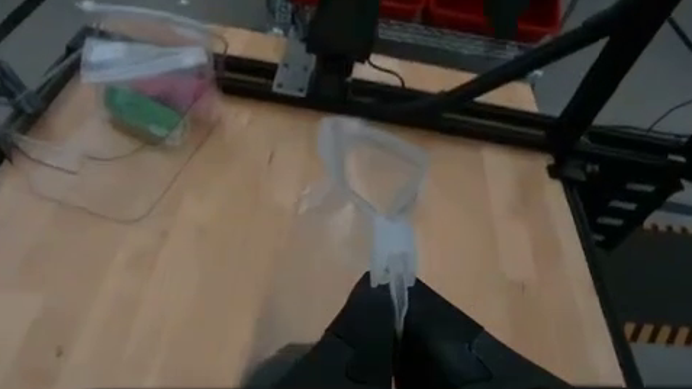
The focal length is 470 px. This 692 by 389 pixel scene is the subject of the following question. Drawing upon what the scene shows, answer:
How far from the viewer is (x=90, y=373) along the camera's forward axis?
0.406 metres

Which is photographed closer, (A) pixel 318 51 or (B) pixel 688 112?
(A) pixel 318 51

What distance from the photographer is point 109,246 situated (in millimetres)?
494

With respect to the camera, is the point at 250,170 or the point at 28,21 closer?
the point at 250,170

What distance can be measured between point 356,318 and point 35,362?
446mm

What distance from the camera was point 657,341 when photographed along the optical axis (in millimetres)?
1461

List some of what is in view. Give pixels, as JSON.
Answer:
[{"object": "clear bag", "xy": [390, 261]}]

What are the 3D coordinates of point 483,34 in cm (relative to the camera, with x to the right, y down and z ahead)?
(58.6, -68.1, 201.9)

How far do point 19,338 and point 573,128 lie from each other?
29.01 inches

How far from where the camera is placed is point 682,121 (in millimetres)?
2446

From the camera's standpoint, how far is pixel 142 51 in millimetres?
551

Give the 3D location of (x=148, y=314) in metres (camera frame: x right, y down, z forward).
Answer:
(-0.192, 0.117, 0.452)

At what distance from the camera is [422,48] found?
2112mm

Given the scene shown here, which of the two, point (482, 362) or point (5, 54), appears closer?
point (482, 362)

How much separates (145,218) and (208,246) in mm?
80

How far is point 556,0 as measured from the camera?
6.678 ft

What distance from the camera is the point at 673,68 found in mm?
2840

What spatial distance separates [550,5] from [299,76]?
174.3 cm
